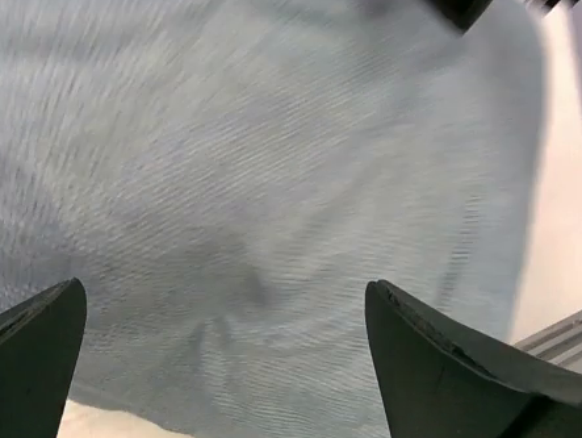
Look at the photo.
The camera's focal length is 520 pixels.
Comparing the spot at pixel (x=436, y=333) with the spot at pixel (x=565, y=197), the nearer to the camera is the spot at pixel (x=436, y=333).
As for the spot at pixel (x=557, y=341) and the spot at pixel (x=560, y=389), the farther away is the spot at pixel (x=557, y=341).
The distance between the lens and the spot at pixel (x=3, y=382) is 9 centimetres.
